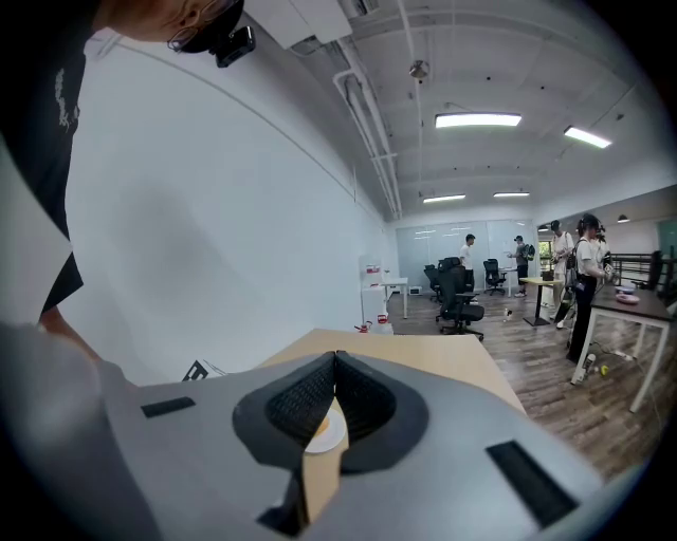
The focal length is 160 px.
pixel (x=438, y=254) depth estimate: 4.00 m
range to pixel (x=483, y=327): 1.87 m
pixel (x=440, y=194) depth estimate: 3.76 m
